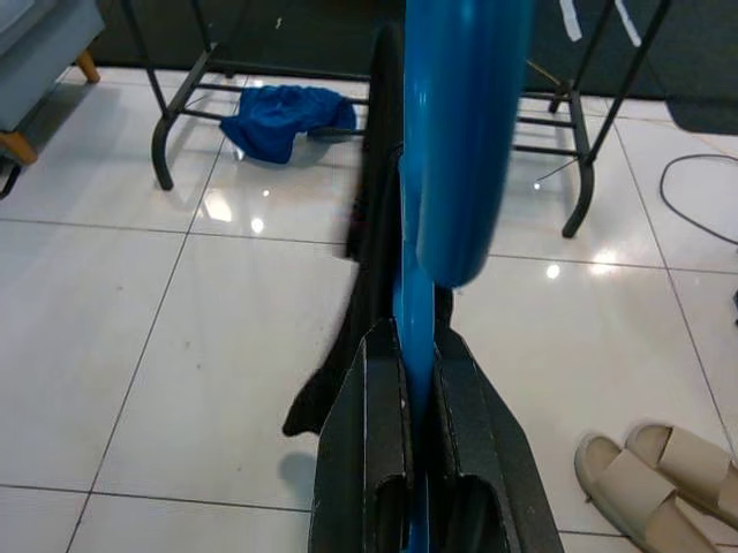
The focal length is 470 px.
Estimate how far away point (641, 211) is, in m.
1.153
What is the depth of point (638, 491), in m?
0.762
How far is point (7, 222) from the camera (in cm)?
103.9
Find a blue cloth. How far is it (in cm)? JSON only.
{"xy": [272, 112], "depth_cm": 109.0}
